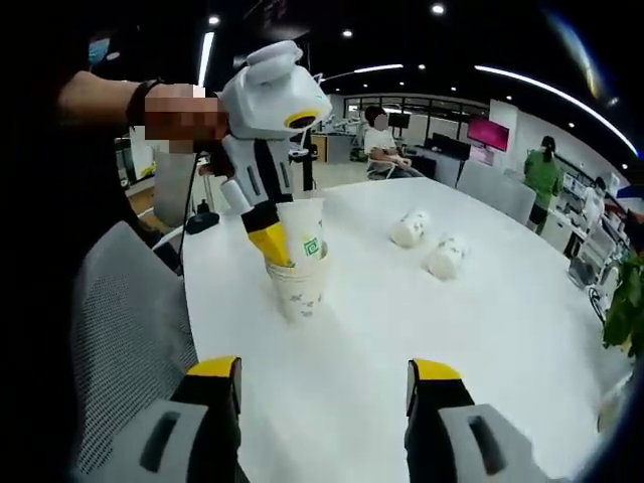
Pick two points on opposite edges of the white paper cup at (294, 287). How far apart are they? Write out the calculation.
Physical size ~ 6.1 cm
Opposite edges: (276, 293), (326, 279)
Size in pixels = sqrt((326 - 276)**2 + (293 - 279)**2) = 52 px
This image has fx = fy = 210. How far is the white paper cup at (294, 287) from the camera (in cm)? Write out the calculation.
Depth = focal length * physical size / size in pixels = 210 * 6.1 / 52 = 24.6 cm
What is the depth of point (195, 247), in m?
0.43
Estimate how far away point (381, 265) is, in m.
0.38
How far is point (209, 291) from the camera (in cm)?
31.6
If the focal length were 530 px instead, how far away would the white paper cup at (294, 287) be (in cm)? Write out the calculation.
Depth = focal length * physical size / size in pixels = 530 * 6.1 / 52 = 62.2 cm
